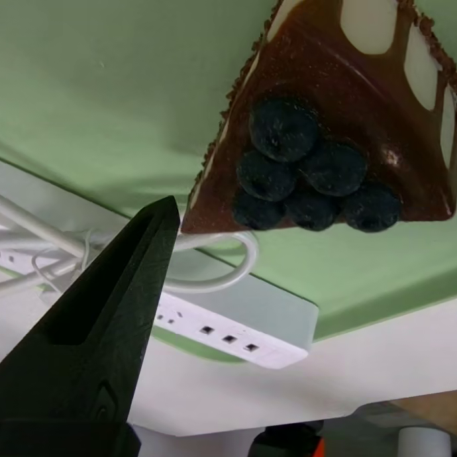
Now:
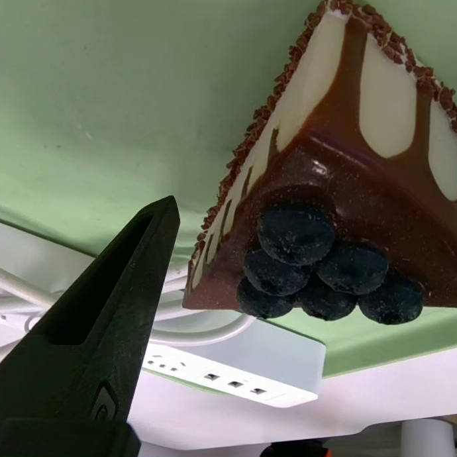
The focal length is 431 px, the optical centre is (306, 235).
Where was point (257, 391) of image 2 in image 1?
[251, 347]
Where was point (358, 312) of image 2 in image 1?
[350, 269]
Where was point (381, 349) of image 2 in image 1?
[370, 309]
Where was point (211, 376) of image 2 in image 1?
[207, 329]
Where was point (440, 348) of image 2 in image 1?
[427, 304]
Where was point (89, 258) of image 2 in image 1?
[95, 206]
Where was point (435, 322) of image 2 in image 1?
[423, 279]
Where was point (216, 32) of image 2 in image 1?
out of view
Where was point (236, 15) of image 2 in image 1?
out of view
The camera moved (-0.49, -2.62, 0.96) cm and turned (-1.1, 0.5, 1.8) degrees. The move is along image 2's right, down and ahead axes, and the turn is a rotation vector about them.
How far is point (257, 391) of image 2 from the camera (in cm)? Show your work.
Match in image 1: (251, 347)
Lens distortion: small
Corrected for the turn = (251, 347) rotated by (1.1, -0.5, -1.8) degrees = (251, 340)
Parallax in y = 340 − 391 = -51 px
Pixels from centre = 340 − 235 = 105 px
Depth = (focal length × move down − pixels from centre × move ahead) / parallax = (431 × (-2.62) − 105 × 0.96) / (-51) = (-1129.22 − 100.8) / (-51) = -1230.02 / (-51) = 24.1 cm
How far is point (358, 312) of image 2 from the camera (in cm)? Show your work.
Match in image 1: (350, 269)
Lens distortion: small
Corrected for the turn = (350, 269) rotated by (1.1, -0.5, -1.8) degrees = (347, 259)
Parallax in y = 259 − 312 = -53 px
Pixels from centre = 259 − 235 = 24 px
Depth = (focal length × move down − pixels from centre × move ahead) / parallax = (431 × (-2.62) − 24 × 0.96) / (-53) = (-1129.22 − 23.04) / (-53) = -1152.26 / (-53) = 21.7 cm
